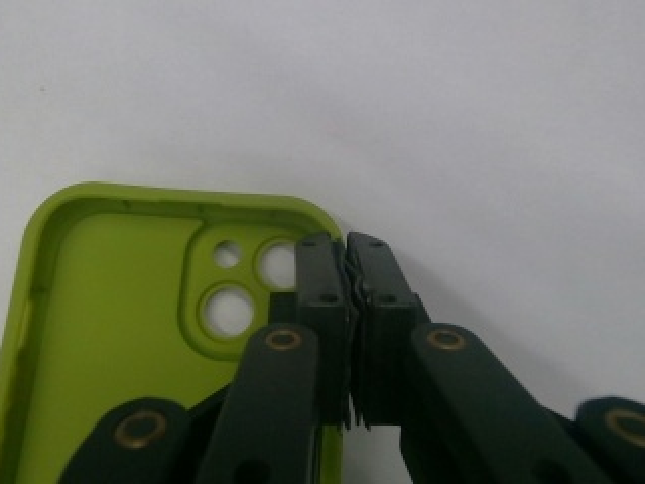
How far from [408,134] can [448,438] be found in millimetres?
98

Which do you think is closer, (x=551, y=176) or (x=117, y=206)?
(x=117, y=206)

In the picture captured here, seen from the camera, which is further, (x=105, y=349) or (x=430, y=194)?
(x=430, y=194)

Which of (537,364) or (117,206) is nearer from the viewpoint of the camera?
(117,206)

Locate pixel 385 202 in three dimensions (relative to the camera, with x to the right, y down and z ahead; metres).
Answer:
(0.018, -0.011, 0.127)

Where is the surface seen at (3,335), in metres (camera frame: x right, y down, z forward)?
(-0.084, 0.025, 0.110)

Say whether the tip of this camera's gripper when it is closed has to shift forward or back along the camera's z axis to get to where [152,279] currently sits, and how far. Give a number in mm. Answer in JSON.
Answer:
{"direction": "back", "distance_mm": 19}

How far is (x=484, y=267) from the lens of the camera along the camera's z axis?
12.5 cm

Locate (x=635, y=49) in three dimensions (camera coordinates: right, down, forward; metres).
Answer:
(0.102, -0.063, 0.148)

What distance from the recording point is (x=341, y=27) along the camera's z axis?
0.142m

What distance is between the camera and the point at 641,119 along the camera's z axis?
0.462ft

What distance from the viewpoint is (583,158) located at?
0.136 meters

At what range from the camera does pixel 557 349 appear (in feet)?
0.395

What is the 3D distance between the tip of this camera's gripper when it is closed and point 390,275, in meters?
0.033

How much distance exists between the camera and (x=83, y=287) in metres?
0.092

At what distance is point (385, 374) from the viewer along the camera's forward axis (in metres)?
0.074

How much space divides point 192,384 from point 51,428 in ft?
0.094

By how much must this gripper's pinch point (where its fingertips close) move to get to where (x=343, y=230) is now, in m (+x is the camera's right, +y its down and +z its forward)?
(0.002, -0.010, 0.011)

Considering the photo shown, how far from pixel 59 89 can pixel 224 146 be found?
0.178 feet

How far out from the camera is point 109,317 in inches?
3.60

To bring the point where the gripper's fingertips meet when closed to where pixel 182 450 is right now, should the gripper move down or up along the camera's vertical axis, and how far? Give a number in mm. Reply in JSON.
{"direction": "down", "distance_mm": 17}

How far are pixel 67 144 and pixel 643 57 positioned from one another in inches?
7.23

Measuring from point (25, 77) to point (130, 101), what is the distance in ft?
0.110

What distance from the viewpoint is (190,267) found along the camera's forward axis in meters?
0.096

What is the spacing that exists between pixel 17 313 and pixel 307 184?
7.8 cm
